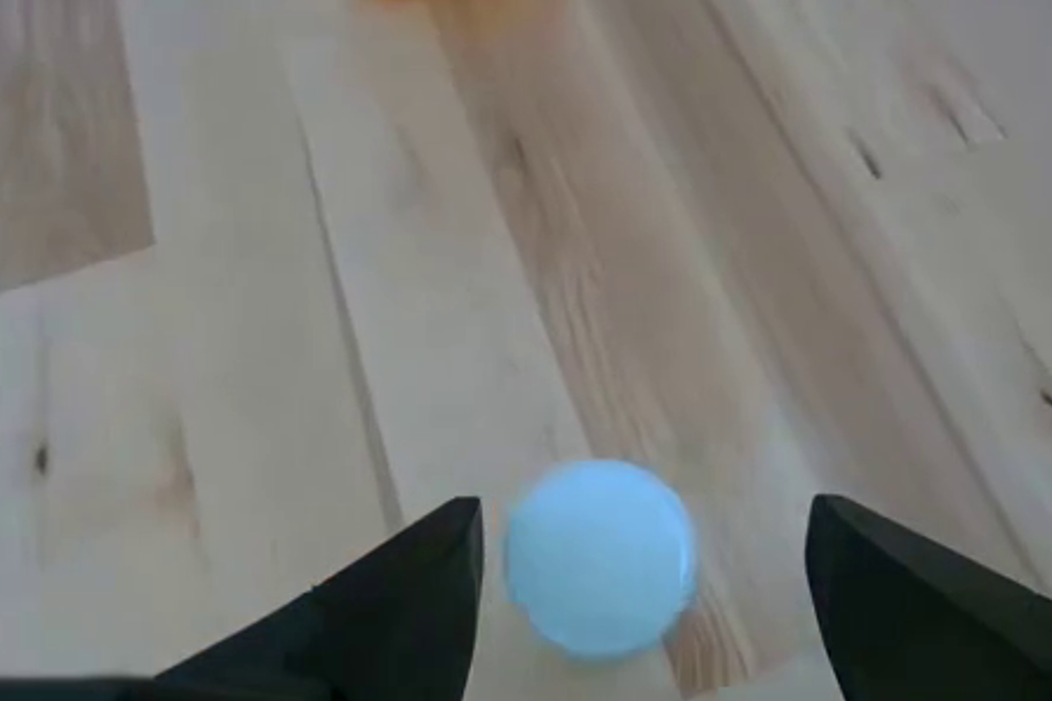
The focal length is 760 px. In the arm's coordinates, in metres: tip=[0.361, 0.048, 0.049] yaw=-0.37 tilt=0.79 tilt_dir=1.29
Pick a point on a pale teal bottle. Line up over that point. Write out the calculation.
Pale teal bottle: pixel (603, 556)
Going straight down, the gripper lands at: (650, 526)
Offset right in the picture ≈ -0.006 m
Offset up in the picture ≈ -0.006 m
Picture right, in the arm's axes = (cos(yaw), sin(yaw)) = (cos(-0.37), sin(-0.37)) = (0.932, -0.362)
Picture up, in the arm's axes = (-sin(yaw), cos(yaw)) = (0.362, 0.932)
Move = offset right × picture right + offset up × picture up = -0.006 × (0.932, -0.362) + (-0.006) × (0.362, 0.932) = (-0.008, -0.003) m
Goal = tip + move = (0.361, 0.048) + (-0.008, -0.003) = (0.353, 0.045) m
Length of the move = √((-0.008)² + (-0.003)²) = 0.009 m
Lined up before the move (within 0.02 m)? 0.009 < 0.02, so yes
